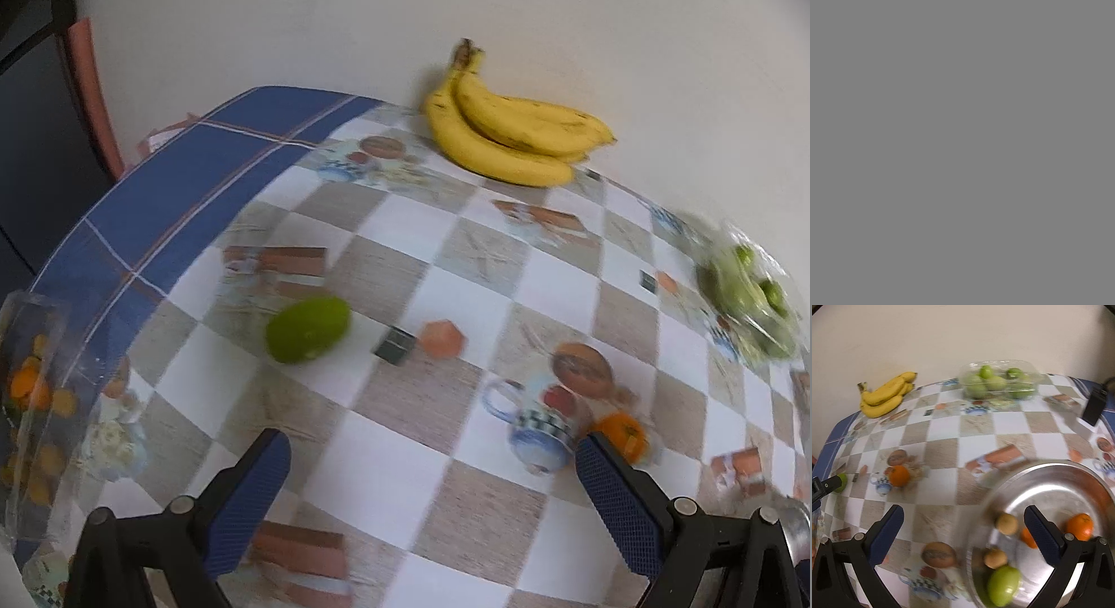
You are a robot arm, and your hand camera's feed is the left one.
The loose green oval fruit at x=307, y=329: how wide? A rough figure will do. approximately 35 mm
